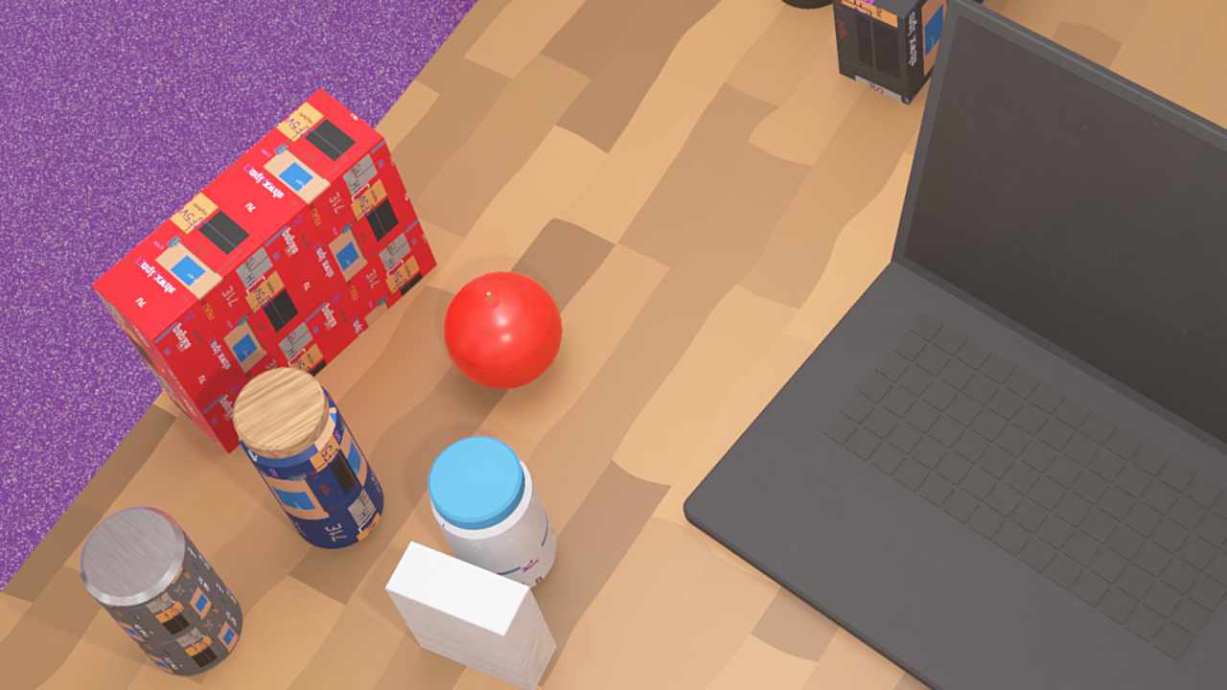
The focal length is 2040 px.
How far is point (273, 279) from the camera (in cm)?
132.1
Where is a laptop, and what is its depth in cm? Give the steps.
Location: (1016, 394)
Opposite edges: (912, 676), (1206, 119)
Apparent span = √((1206 − 912)² + (676 − 119)²) = 630 px
Real span ≈ 37.1 cm
Distance = focal length × real span ÷ apparent span = 2040 × 37.1 ÷ 630 = 120.1 cm
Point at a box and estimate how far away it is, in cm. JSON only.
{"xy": [472, 616], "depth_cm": 120.3}
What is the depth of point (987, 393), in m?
1.32
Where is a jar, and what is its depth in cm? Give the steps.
Location: (492, 510)
Opposite edges: (445, 535), (537, 495)
Apparent span = √((537 − 445)² + (535 − 495)²) = 100 px
Real span ≈ 6.1 cm
Distance = focal length × real span ÷ apparent span = 2040 × 6.1 ÷ 100 = 124.4 cm
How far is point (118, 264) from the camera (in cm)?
129.9
